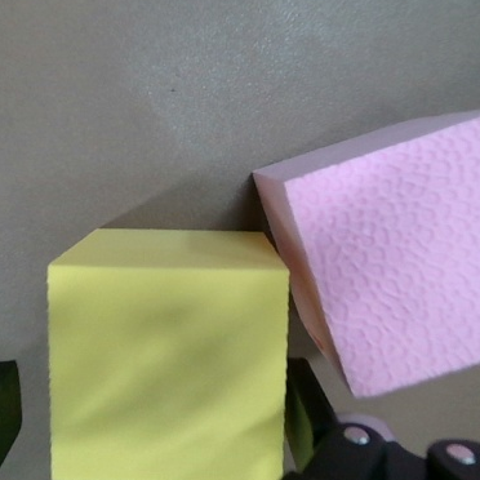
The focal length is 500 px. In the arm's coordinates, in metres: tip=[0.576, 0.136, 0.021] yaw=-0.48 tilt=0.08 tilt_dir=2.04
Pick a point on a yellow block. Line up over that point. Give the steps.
Yellow block: at (168, 319)
Spot straight below the gripper: (150, 373)
Error right in the picture ≈ 0.009 m
Error up in the picture ≈ 0.030 m
Picture right, in the arm's axes = (cos(yaw), sin(yaw)) = (cos(-0.48), sin(-0.48)) = (0.887, -0.462)
Picture up, in the arm's axes = (-sin(yaw), cos(yaw)) = (0.462, 0.887)
Move = error right × picture right + error up × picture up = 0.009 × (0.887, -0.462) + 0.030 × (0.462, 0.887) = (0.022, 0.022) m
Target = tip + move = (0.576, 0.136) + (0.022, 0.022) = (0.598, 0.158) m
Distance to move = √(0.022² + 0.022²) = 0.031 m
Lined up before moving (within 0.02 m)? 0.031 ≥ 0.02, so no
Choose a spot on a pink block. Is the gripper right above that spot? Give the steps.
Pink block: at (414, 231)
Spot straight below the gripper: (150, 373)
Error right in the picture ≈ 0.071 m
Error up in the picture ≈ 0.053 m
Picture right, in the arm's axes = (cos(yaw), sin(yaw)) = (cos(-0.48), sin(-0.48)) = (0.887, -0.462)
Picture up, in the arm's axes = (-sin(yaw), cos(yaw)) = (0.462, 0.887)
Move = error right × picture right + error up × picture up = 0.071 × (0.887, -0.462) + 0.053 × (0.462, 0.887) = (0.087, 0.014) m
Target = tip + move = (0.576, 0.136) + (0.087, 0.014) = (0.663, 0.150) m
Distance to move = √(0.087² + 0.014²) = 0.088 m
Lined up (within 0.02 m)? 0.088 ≥ 0.02, so no
